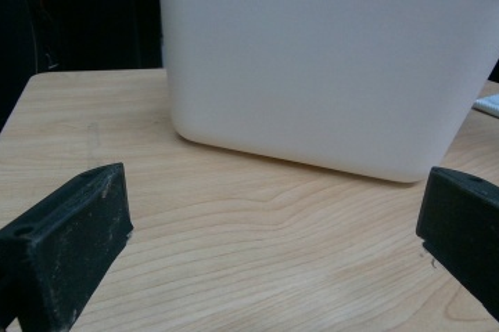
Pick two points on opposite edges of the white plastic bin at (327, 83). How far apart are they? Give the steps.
Real span ≈ 23.1 cm
Opposite edges: (171, 90), (478, 90)
Span in the image = 478 − 171 = 307 px
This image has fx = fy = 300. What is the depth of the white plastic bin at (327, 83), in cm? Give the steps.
Distance = focal length × real span ÷ span in the image = 300 × 23.1 ÷ 307 = 22.6 cm
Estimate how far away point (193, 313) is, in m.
0.152
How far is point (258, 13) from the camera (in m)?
0.204
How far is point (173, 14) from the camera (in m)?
0.217
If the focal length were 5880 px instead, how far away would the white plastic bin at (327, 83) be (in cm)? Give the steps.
Distance = focal length × real span ÷ span in the image = 5880 × 23.1 ÷ 307 = 442.4 cm
